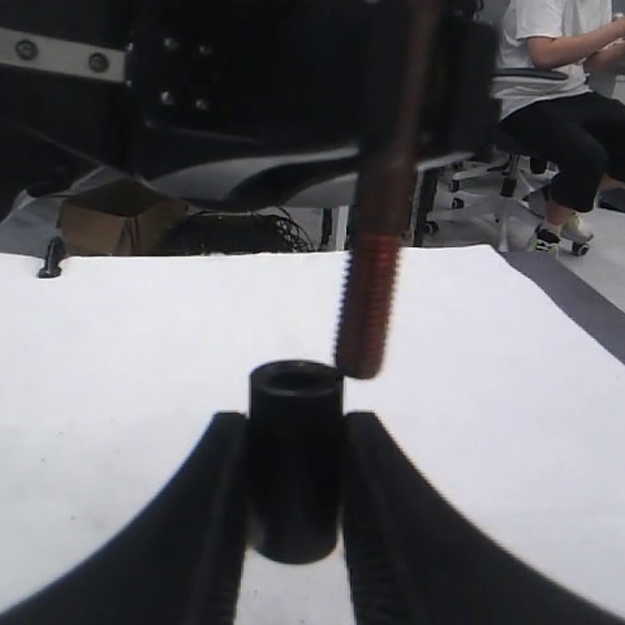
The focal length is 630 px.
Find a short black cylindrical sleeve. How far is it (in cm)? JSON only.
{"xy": [294, 405], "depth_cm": 10.6}
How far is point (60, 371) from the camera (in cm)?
51.8
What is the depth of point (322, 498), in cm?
11.1
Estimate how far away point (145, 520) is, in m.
0.080
